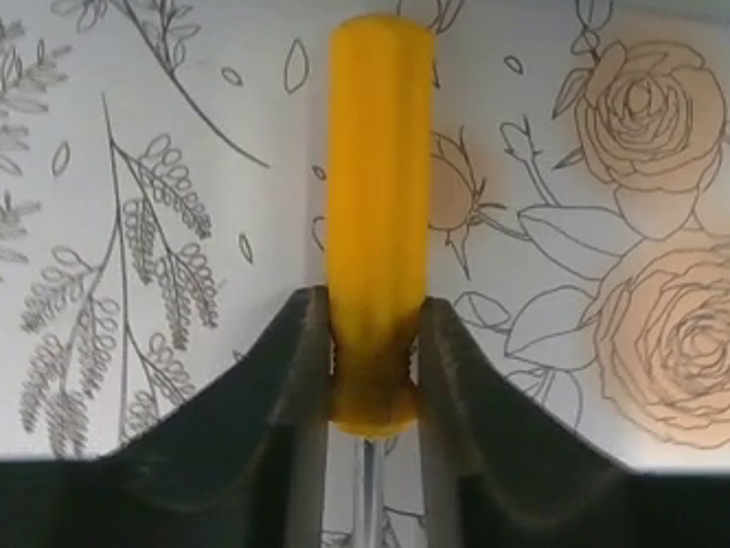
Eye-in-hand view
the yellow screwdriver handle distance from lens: 5 inches
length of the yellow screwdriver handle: 3 inches
